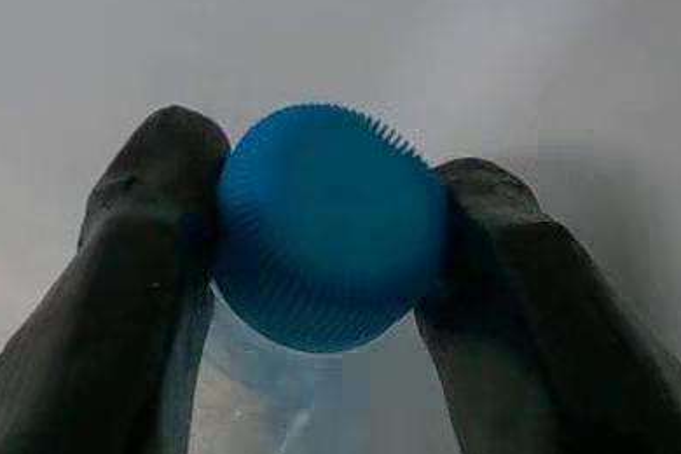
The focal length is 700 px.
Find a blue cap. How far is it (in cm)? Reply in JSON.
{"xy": [334, 213], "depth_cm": 8.2}
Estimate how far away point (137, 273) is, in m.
0.064
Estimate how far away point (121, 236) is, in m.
0.068
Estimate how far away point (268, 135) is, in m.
0.087
